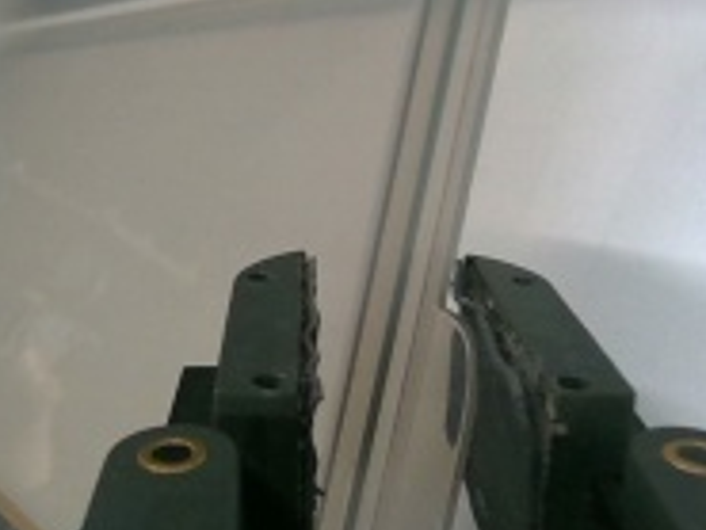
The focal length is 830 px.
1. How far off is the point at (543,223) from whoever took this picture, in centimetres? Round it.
13 cm.
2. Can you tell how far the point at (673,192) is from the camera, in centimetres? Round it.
12 cm.
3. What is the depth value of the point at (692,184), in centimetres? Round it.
12 cm.
